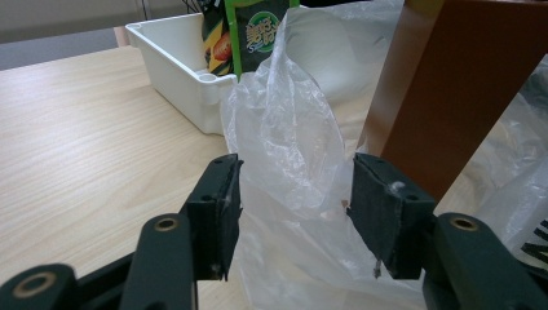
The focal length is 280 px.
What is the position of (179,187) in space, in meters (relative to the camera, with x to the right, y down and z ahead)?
(-0.090, 0.031, 0.264)

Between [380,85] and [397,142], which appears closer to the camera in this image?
[397,142]

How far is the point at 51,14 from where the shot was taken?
1.25m

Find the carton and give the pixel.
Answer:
(446, 83)

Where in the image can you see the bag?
(291, 149)

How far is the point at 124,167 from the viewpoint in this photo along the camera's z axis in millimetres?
279

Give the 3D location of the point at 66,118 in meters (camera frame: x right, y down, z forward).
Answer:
(-0.248, -0.044, 0.332)

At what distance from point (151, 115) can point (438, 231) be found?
1.143 feet

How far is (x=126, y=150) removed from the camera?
297mm

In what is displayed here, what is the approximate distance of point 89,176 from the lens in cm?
26.7

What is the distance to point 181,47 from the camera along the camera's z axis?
409 millimetres

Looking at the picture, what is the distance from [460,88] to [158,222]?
137 mm

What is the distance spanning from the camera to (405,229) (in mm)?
72

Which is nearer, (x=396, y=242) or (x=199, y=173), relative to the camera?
(x=396, y=242)

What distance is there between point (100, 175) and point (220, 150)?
0.388 ft

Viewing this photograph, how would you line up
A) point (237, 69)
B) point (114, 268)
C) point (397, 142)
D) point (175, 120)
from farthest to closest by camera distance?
point (237, 69) > point (175, 120) > point (397, 142) > point (114, 268)

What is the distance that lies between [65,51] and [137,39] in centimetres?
146.1

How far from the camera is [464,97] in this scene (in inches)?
5.11

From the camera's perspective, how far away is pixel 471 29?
0.11 metres
